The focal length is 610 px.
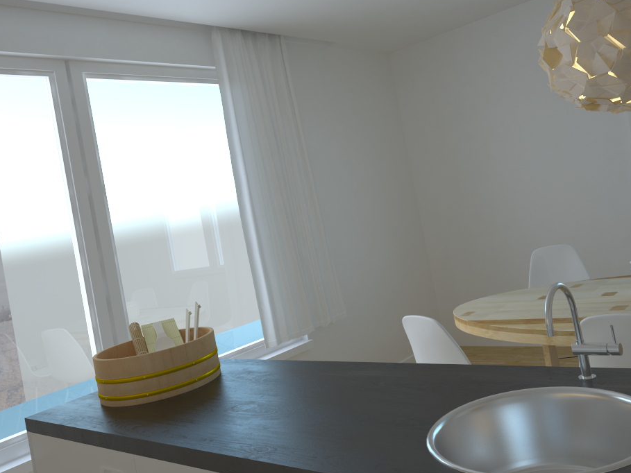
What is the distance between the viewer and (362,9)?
4.07 metres

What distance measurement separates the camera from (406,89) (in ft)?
17.8

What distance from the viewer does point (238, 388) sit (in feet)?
5.84

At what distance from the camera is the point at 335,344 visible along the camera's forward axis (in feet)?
14.9

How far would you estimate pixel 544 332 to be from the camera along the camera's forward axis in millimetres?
2641

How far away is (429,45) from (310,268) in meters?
2.33

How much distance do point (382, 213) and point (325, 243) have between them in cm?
88

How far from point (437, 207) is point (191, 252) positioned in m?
2.48

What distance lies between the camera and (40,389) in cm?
308

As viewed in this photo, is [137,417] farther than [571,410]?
Yes

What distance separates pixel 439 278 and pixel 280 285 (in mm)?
2009

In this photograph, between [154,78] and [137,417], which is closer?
[137,417]

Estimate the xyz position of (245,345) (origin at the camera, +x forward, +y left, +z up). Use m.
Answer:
(4.04, 0.45, -0.70)

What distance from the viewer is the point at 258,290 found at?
398cm

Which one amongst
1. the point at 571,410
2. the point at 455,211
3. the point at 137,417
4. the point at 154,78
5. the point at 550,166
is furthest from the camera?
the point at 455,211

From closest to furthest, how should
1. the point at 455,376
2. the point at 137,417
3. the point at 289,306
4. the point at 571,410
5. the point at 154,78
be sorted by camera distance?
1. the point at 571,410
2. the point at 455,376
3. the point at 137,417
4. the point at 154,78
5. the point at 289,306

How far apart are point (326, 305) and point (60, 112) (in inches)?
83.1

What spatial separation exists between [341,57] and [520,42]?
1.42 metres

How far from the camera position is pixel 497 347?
5213 millimetres

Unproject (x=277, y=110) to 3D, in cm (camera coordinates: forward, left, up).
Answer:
(426, 27, 88)

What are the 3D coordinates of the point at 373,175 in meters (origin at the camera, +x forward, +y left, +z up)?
(5.11, -0.48, 0.51)

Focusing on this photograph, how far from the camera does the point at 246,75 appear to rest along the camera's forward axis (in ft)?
13.4
